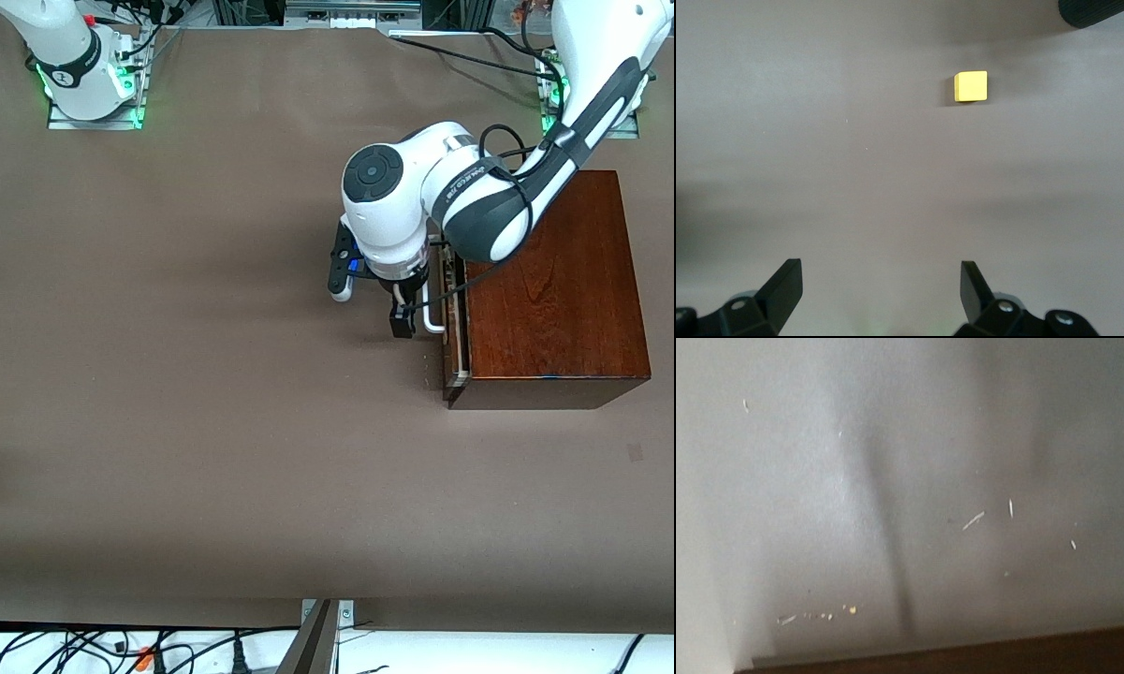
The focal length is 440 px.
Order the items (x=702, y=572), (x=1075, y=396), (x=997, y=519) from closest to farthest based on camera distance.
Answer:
(x=1075, y=396) < (x=997, y=519) < (x=702, y=572)

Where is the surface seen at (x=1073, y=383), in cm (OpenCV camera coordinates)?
(9.7, -6.9, 24.5)

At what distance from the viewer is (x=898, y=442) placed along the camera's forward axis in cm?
25.9

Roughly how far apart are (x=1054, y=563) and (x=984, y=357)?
0.133m

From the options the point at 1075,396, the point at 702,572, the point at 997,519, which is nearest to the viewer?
the point at 1075,396

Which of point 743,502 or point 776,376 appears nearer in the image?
point 776,376

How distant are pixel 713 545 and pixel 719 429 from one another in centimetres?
7.5

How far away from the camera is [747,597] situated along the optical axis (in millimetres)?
291

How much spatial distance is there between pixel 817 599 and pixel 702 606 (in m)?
0.079

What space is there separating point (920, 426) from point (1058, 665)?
0.533ft

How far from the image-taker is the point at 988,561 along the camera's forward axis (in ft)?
0.901

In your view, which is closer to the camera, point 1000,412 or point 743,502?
point 1000,412

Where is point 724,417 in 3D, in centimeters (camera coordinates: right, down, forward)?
(-10.2, -5.1, 26.0)

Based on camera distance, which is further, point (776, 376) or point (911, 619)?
point (911, 619)

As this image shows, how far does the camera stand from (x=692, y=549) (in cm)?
28.4

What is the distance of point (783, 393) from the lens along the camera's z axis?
25.5 centimetres

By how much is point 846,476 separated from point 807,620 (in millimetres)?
105

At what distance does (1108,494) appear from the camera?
25.9 centimetres

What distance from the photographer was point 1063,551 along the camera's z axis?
0.886ft

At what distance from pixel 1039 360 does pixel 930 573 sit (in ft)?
0.465

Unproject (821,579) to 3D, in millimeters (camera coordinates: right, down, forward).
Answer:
(-52, 48, 285)

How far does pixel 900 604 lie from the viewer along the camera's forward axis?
287mm

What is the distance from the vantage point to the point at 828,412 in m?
0.257
